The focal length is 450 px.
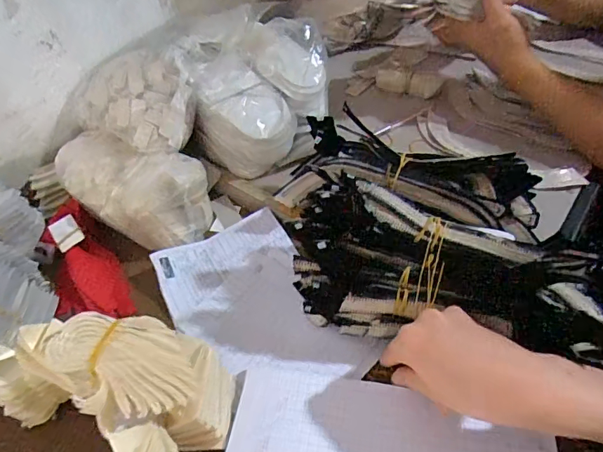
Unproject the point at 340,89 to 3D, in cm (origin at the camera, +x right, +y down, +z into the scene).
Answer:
(6.2, -21.5, 71.2)

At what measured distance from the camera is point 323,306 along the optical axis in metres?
0.398

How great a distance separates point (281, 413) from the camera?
376mm

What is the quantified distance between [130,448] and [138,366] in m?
0.052

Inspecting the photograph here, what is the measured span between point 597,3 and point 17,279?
0.932 meters

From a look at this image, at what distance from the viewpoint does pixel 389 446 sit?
350mm

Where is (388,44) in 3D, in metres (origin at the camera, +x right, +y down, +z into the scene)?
(0.152, -0.317, 0.788)

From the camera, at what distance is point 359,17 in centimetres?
74.8

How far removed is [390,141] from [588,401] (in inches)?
15.98

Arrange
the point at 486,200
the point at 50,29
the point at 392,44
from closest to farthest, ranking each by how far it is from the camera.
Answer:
the point at 486,200, the point at 50,29, the point at 392,44

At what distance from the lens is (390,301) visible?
14.75 inches

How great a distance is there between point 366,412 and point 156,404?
16.5 centimetres

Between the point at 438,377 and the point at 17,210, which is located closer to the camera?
the point at 438,377

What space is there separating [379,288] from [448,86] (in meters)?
0.439

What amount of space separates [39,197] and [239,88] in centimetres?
27.0

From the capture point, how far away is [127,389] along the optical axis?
310 millimetres

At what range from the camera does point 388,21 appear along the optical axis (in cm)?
75.2

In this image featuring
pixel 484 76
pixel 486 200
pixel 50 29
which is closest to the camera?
pixel 486 200

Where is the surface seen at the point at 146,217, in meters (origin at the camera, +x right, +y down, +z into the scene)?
(-0.164, -0.009, 0.478)

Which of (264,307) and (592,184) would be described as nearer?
(264,307)

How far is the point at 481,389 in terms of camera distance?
0.296m

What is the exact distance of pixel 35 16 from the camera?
0.514 metres

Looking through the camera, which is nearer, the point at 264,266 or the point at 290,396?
the point at 290,396
